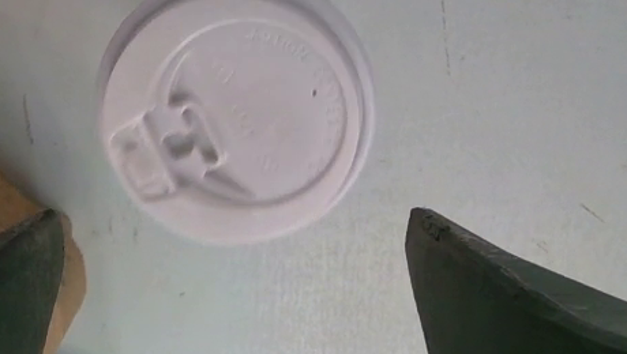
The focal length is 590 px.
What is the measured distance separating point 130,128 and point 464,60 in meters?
0.163

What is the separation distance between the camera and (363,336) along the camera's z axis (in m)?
0.334

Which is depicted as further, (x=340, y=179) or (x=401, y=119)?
(x=401, y=119)

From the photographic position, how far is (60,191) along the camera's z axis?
11.59 inches

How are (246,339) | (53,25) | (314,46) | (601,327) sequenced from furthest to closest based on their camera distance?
(246,339) > (53,25) > (314,46) > (601,327)

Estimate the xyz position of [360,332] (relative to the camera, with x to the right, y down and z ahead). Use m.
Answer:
(0.024, 0.086, 0.332)

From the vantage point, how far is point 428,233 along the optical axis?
13.7 cm

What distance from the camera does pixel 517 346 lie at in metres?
0.096

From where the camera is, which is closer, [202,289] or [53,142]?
[53,142]

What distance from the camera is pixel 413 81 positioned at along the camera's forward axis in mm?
276

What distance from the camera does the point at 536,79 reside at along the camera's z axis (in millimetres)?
277

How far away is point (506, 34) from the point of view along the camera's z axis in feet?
0.882

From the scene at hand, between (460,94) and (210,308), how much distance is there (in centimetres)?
17.3

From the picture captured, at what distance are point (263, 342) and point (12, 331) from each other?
0.773 ft

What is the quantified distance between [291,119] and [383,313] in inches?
7.20

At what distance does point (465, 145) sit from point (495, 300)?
193 millimetres

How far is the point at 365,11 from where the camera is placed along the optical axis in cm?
26.3

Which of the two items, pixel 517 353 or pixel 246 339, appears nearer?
pixel 517 353

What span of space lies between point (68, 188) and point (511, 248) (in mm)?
230

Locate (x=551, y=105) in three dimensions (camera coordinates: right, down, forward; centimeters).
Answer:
(10.8, -3.3, 28.2)

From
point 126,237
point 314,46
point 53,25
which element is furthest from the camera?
point 126,237

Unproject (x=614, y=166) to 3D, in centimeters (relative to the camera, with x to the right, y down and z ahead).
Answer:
(14.0, -0.5, 29.6)

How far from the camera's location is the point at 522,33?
0.269m
